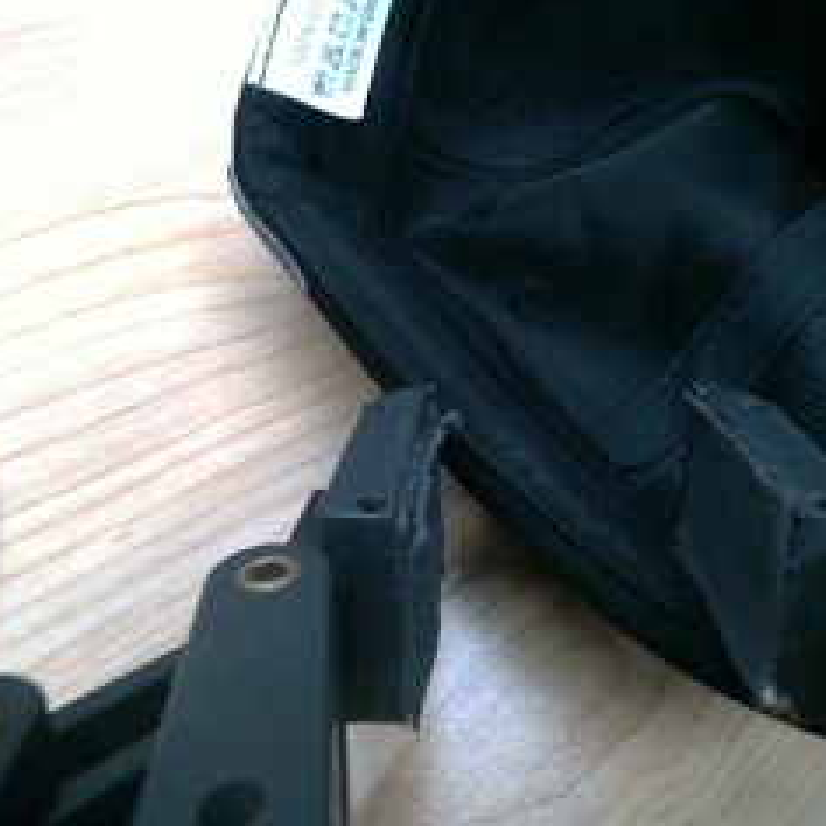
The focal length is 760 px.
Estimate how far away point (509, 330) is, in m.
0.128
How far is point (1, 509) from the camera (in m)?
0.121
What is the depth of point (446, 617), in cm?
11.8
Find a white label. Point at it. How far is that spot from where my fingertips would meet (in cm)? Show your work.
Where the fingertips would meet: at (548, 456), depth: about 11.4 cm
White label: at (327, 22), depth: about 11.3 cm
Forward = object depth - fingertip depth = 11.3 - 11.4 = -0.1 cm
Right of the fingertips: about -3.3 cm
Down from the fingertips: about -6.5 cm
Straight-line distance = sqrt(forward^2 + right^2 + down^2) = sqrt((-0.1)^2 + (-3.3)^2 + (-6.5)^2) = 7.3 cm
